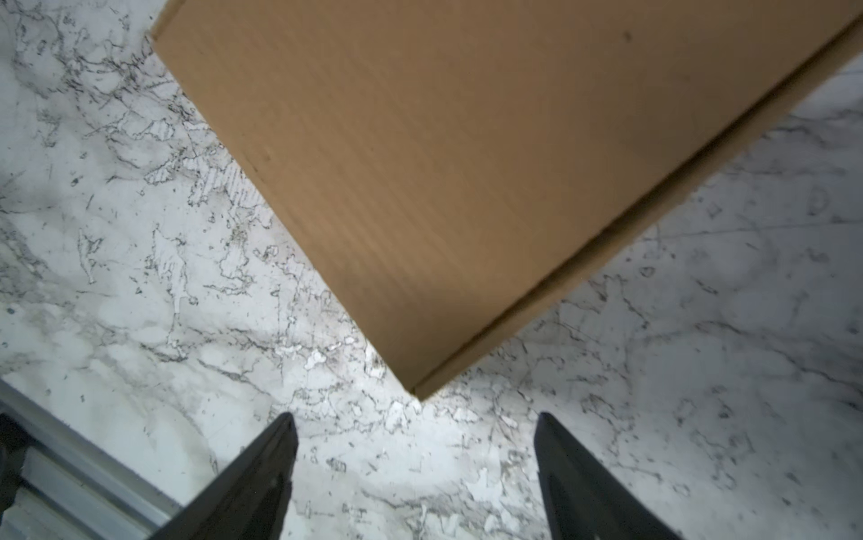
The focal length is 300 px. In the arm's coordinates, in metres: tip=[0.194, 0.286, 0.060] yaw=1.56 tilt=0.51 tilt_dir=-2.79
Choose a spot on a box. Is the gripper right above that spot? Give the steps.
Box: pixel (443, 164)
Going straight down, the gripper lands at: (442, 377)
Offset right in the picture ≈ 0.007 m
Offset up in the picture ≈ 0.076 m
Picture right, in the arm's axes = (cos(yaw), sin(yaw)) = (cos(1.56), sin(1.56)) = (0.011, 1.000)
Picture up, in the arm's axes = (-sin(yaw), cos(yaw)) = (-1.000, 0.011)
Move = offset right · picture right + offset up · picture up = 0.007 · (0.011, 1.000) + 0.076 · (-1.000, 0.011) = (-0.076, 0.008) m
Goal = tip + move = (0.194, 0.286) + (-0.076, 0.008) = (0.118, 0.294) m
Length of the move = √((-0.076)² + 0.008²) = 0.076 m
Lined up (within 0.02 m)? 0.076 ≥ 0.02, so no
